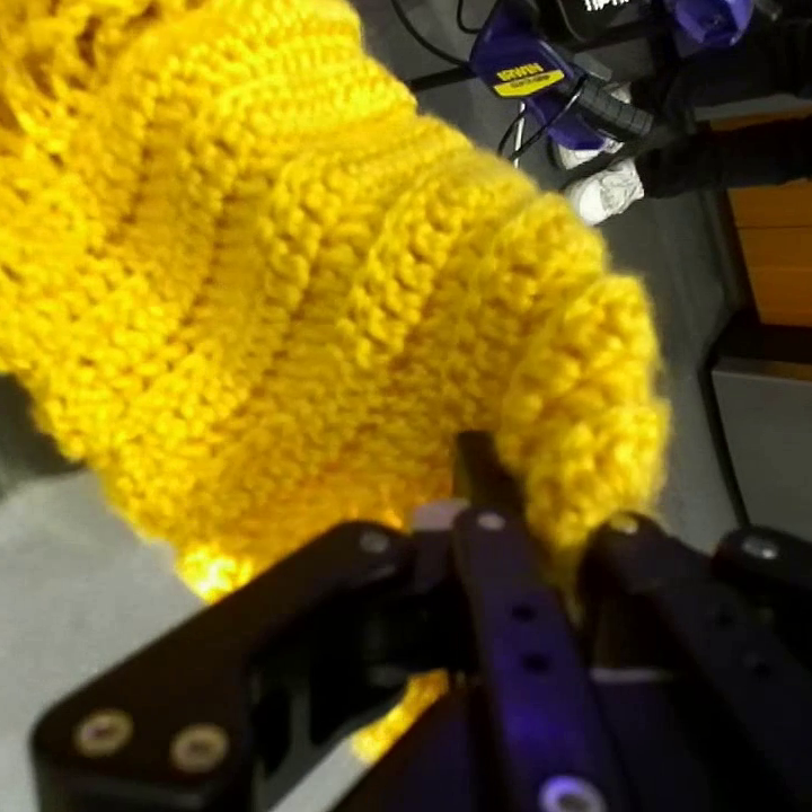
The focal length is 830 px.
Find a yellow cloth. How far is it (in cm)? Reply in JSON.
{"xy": [280, 291], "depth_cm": 16.8}
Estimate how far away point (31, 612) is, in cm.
22.3
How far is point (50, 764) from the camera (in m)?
0.080
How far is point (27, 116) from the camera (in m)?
0.174
